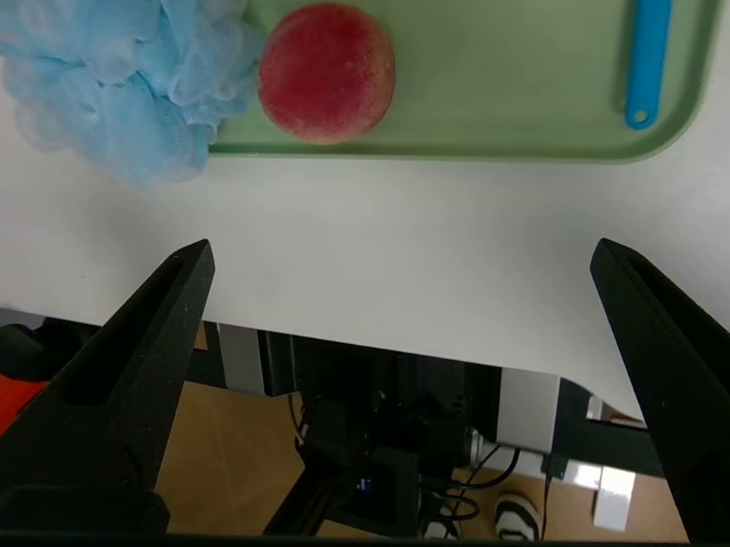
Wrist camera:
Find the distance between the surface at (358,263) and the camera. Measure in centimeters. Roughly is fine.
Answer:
35 cm
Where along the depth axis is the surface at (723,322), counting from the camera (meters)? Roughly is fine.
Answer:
0.28 m
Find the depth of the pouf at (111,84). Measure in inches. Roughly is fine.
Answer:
10 in
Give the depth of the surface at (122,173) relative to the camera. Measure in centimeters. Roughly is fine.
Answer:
28 cm
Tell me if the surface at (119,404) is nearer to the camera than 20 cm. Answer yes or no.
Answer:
Yes
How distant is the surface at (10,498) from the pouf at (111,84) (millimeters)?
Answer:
241 mm
